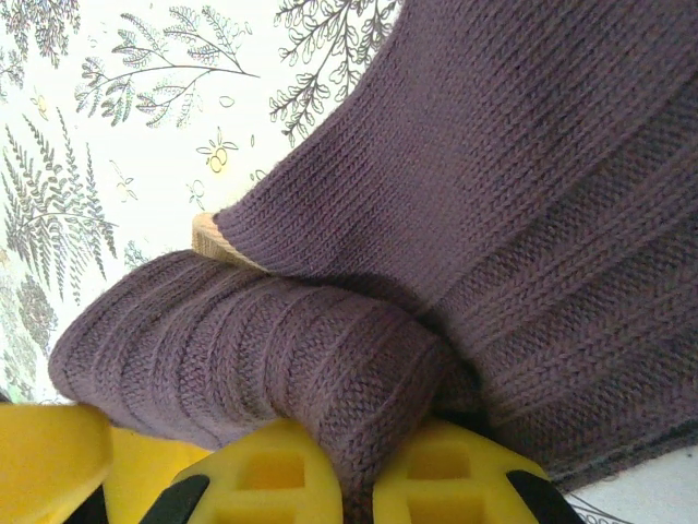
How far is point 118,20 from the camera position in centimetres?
14.2

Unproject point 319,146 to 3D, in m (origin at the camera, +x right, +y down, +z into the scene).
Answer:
(-0.007, -0.024, 0.089)

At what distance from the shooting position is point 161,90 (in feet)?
0.444

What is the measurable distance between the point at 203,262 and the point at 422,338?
0.061m

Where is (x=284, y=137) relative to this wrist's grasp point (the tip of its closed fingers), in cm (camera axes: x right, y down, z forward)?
(-1.9, -6.7, 1.5)

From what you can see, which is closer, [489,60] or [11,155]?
[489,60]

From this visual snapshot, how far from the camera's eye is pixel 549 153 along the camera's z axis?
0.202 ft

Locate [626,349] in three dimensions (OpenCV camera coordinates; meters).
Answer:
(0.043, 0.014, 0.065)

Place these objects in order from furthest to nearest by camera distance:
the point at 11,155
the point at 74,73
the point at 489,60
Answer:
the point at 11,155, the point at 74,73, the point at 489,60

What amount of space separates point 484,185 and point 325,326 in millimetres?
36

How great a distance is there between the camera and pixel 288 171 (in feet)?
0.301

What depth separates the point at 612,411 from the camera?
2.71 inches

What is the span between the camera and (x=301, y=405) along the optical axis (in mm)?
72

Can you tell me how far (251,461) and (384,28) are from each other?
0.275 feet

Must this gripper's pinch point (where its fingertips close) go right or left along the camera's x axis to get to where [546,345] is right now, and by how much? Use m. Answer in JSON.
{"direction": "right", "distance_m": 0.031}

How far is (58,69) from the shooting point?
0.576 ft

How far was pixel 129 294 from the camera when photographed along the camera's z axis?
0.102 meters

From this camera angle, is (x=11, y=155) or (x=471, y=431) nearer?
(x=471, y=431)

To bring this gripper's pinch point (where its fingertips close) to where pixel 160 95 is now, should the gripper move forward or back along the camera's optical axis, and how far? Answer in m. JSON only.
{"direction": "forward", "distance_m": 0.043}

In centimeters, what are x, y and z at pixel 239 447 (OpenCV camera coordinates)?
(-1.9, 3.1, 7.1)

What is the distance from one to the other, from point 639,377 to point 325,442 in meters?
0.050

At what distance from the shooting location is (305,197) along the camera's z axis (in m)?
0.092

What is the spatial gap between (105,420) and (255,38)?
0.320ft

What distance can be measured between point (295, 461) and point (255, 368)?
18 millimetres

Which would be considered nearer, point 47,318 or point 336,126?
point 336,126

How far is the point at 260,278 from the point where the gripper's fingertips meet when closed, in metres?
0.040

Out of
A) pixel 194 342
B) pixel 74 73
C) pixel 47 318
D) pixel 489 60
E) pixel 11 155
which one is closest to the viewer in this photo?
pixel 489 60
